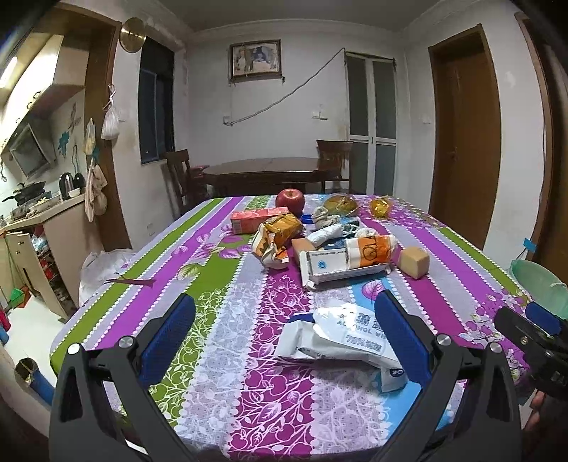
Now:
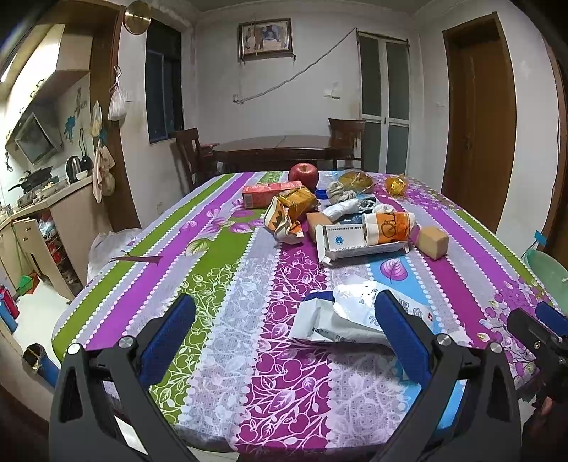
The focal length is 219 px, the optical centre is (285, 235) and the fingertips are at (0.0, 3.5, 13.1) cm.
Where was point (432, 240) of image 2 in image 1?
[413, 260]
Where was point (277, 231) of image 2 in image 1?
[264, 257]
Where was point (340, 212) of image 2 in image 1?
[324, 237]
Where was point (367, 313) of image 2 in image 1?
[345, 333]
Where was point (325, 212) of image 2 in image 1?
[309, 237]
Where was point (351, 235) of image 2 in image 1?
[333, 259]
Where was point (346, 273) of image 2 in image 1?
[329, 296]
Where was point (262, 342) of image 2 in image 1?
[250, 360]
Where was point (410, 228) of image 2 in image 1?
[391, 250]
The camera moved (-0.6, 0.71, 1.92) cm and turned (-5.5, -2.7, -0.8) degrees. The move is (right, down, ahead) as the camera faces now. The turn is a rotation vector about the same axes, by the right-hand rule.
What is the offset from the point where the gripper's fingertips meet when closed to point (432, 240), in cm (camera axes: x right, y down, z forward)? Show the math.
Match in image 1: (413, 260)
Lens distortion: too large to triangulate
Depth by eye ≈ 26.2 cm
Right of the camera ≈ 21.0 cm
Down from the camera ≈ 0.7 cm
From the fingertips = (right, down, depth) - fingertips = (21.0, 0.7, 26.2) - (0.0, 3.5, 13.1) = (21.0, -2.8, 13.1) cm
If I closed now, would that point be between the fingertips? no
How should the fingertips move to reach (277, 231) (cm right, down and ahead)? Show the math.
Match in image 1: (264, 257)
Lens distortion: small
Corrected for the turn = (264, 257) rotated by (5.5, 2.7, 0.8) degrees = (274, 236)
Shift in y = 236 - 231 = 5 px, too small to triangulate
Depth by eye ≈ 31.3 cm
Right of the camera = (x - centre x) × depth / focal length = (277 - 285) × 31.3 / 219 = -1.1 cm
Down from the camera = (y - centre y) × depth / focal length = (231 - 235) × 31.3 / 219 = -0.6 cm
From the fingertips = (right, down, depth) - fingertips = (-1.1, -0.6, 31.3) - (0.0, 3.5, 13.1) = (-1.1, -4.1, 18.2) cm
If I closed now, would that point be between the fingertips? no
